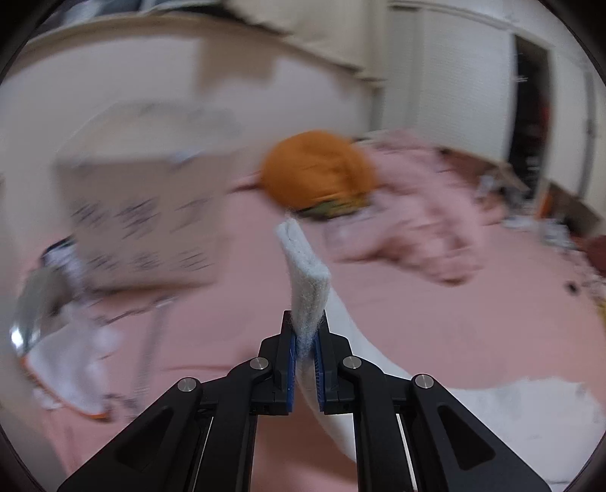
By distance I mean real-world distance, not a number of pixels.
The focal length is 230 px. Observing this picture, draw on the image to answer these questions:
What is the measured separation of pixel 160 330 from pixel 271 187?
476 mm

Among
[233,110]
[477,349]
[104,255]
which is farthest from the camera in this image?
[233,110]

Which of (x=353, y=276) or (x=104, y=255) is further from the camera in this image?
(x=353, y=276)

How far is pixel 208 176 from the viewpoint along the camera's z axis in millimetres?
237

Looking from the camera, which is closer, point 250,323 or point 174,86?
point 250,323

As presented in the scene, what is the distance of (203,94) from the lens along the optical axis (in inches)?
19.27

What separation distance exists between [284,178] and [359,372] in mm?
575

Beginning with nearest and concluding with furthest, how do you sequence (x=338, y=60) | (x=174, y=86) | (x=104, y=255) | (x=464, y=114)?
(x=104, y=255) → (x=174, y=86) → (x=338, y=60) → (x=464, y=114)

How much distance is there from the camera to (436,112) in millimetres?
1087

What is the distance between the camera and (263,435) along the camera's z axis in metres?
0.196

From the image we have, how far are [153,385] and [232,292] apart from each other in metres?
0.204

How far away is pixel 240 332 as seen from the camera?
1.030 ft

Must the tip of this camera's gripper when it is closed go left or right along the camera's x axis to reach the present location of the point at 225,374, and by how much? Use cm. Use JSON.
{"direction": "left", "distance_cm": 9.6}

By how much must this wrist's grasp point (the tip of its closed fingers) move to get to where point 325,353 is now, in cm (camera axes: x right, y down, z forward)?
(0.9, 0.1, -4.9)

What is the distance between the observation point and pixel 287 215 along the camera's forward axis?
635 millimetres

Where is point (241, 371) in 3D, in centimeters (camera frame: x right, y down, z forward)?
(-2.1, 4.0, 7.3)

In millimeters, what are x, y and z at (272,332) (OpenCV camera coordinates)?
(-44, 107, 321)

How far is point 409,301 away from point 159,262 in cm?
43.4

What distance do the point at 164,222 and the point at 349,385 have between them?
0.907 ft

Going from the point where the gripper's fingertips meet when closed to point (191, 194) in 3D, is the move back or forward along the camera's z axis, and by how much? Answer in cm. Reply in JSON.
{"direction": "forward", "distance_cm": 11.1}

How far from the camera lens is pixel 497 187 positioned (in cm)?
94.6

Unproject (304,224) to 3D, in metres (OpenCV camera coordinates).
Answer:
(0.005, -0.086, 0.610)

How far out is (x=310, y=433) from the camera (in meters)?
0.202

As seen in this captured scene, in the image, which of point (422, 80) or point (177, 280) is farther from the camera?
point (422, 80)

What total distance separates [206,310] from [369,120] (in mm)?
1559

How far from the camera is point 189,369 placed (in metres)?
0.248

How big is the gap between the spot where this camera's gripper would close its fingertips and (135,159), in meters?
0.222
